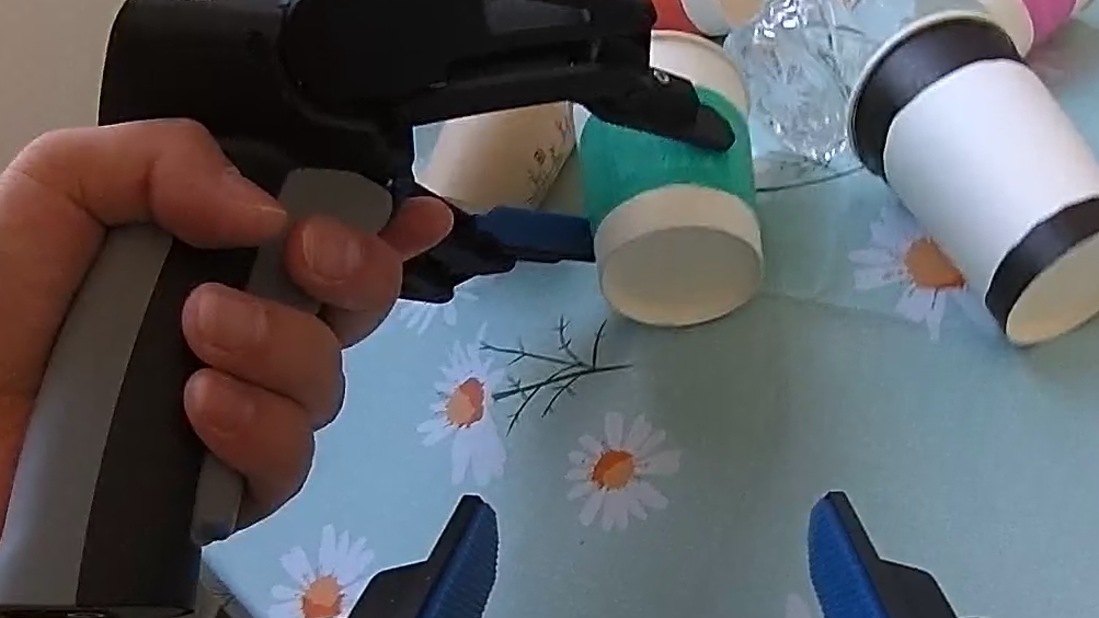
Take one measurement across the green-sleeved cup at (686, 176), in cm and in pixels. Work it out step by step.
Real size ≈ 5.7 cm
Opposite edges: (584, 186), (752, 170)
Apparent size = √((752 - 584)² + (186 - 170)²) = 169 px
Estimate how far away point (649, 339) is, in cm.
24.7
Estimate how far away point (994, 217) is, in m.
0.167
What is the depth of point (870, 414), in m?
0.198
